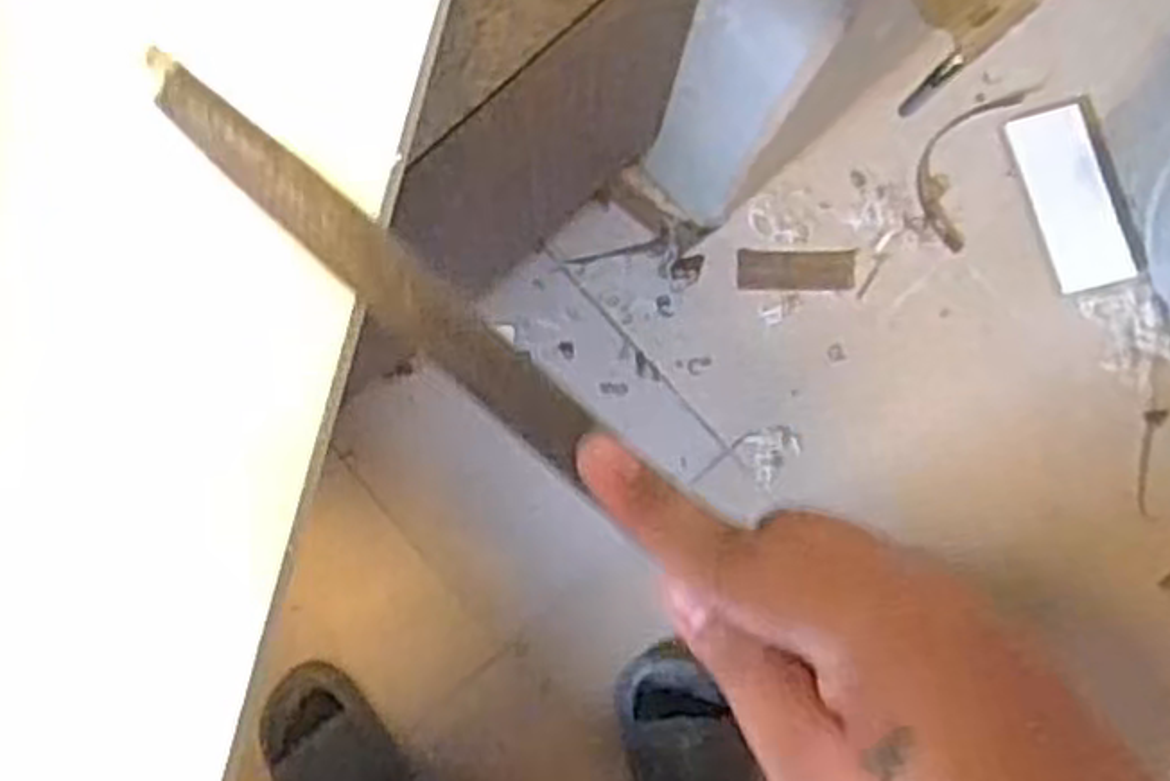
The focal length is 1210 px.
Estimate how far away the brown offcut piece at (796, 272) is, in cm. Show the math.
Edges: (736, 270), (855, 270)
Actual size ≈ 12.1 cm
Size in pixels = 855 − 736 = 119 px
Depth = focal length × actual size ÷ size in pixels = 1210 × 12.1 ÷ 119 = 123.0 cm
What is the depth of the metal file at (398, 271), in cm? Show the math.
Edges: (146, 62), (577, 447)
Actual size ≈ 16.1 cm
Size in pixels = √((577 − 146)² + (447 − 62)²) = 578 px
Depth = focal length × actual size ÷ size in pixels = 1210 × 16.1 ÷ 578 = 33.7 cm
